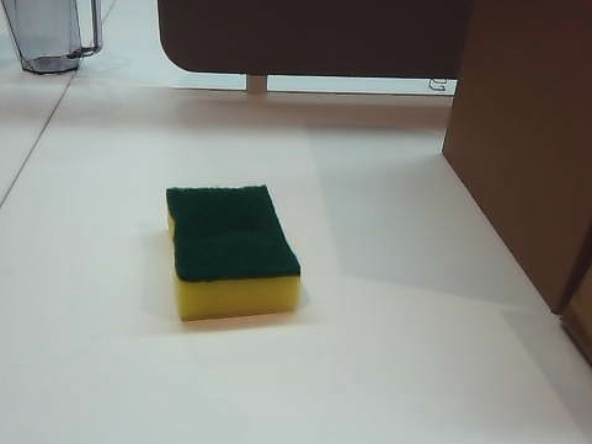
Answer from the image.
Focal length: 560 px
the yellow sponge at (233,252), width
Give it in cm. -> 6.7 cm
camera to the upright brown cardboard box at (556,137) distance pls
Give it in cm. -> 33.1 cm
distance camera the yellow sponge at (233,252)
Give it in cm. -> 32.1 cm
